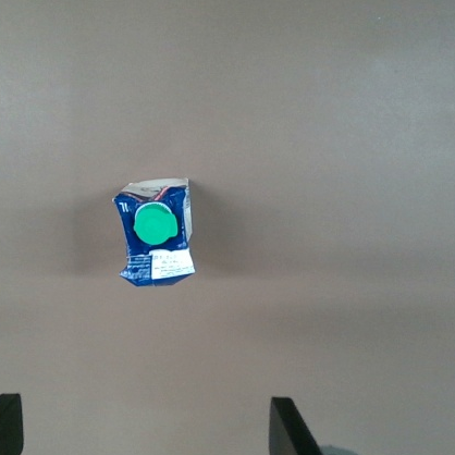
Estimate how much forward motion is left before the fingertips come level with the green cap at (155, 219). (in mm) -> The remaining forward travel before the fingers are even with the green cap at (155, 219) is 176 millimetres.
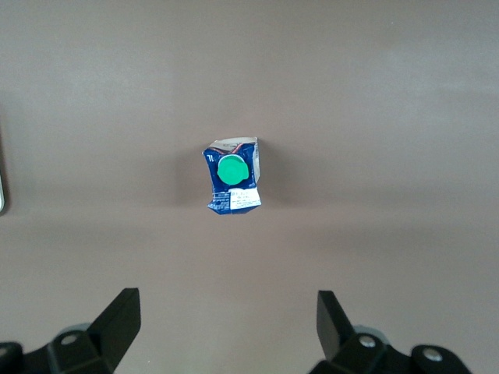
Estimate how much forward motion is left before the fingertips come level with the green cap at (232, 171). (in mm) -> The remaining forward travel before the fingers are even with the green cap at (232, 171) is 177 millimetres.
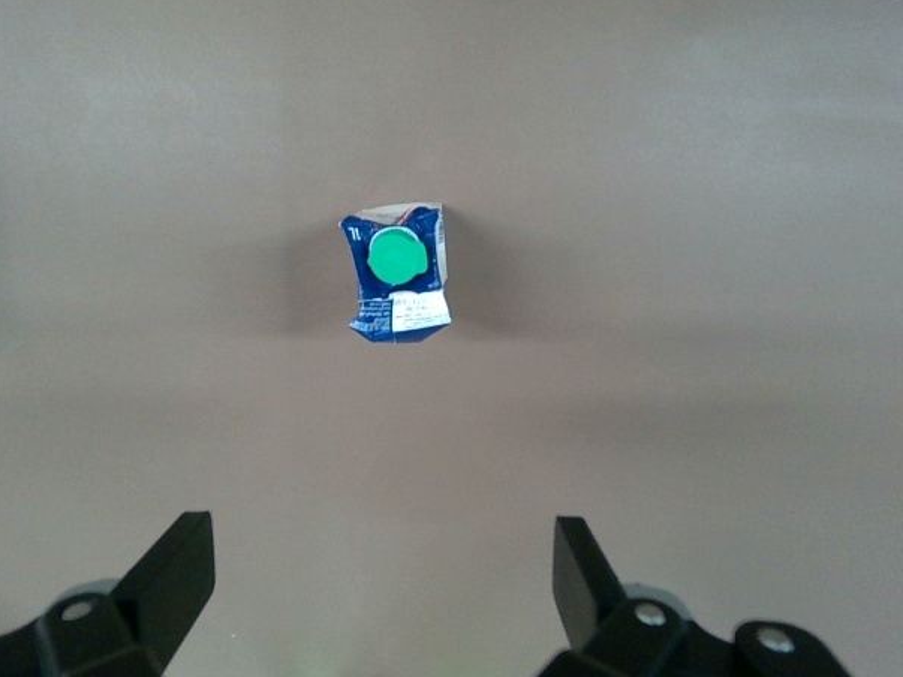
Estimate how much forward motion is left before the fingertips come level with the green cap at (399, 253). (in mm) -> The remaining forward travel before the fingers are even with the green cap at (399, 253) is 182 millimetres.
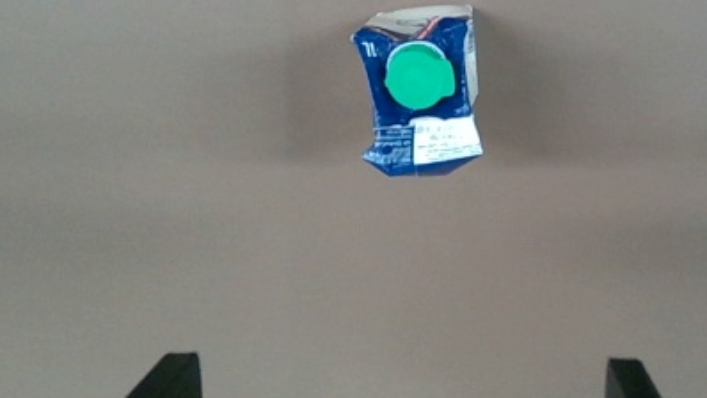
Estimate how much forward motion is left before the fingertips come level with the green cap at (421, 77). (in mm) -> The remaining forward travel before the fingers are even with the green cap at (421, 77) is 183 millimetres.
